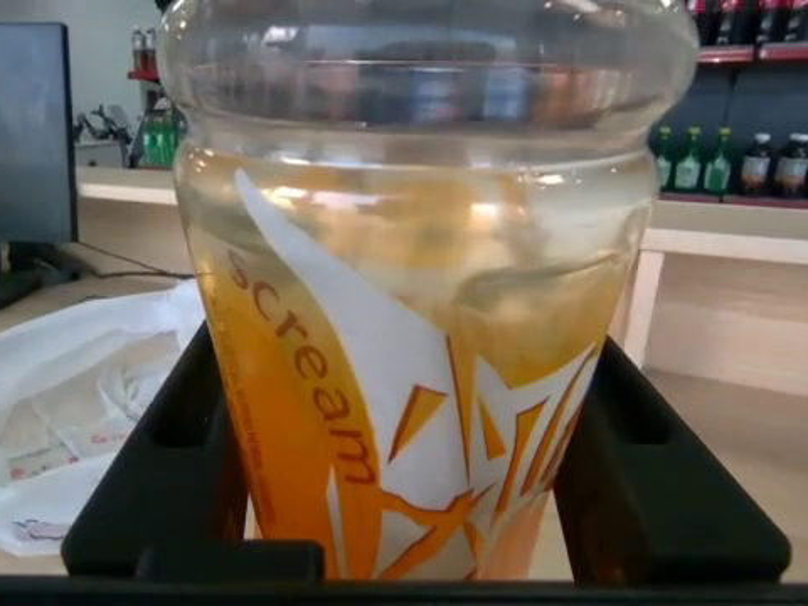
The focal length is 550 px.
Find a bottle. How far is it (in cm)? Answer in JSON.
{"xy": [795, 157], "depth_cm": 170.1}
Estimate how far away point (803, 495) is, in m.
0.399
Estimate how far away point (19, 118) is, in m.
0.693
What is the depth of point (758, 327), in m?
0.513
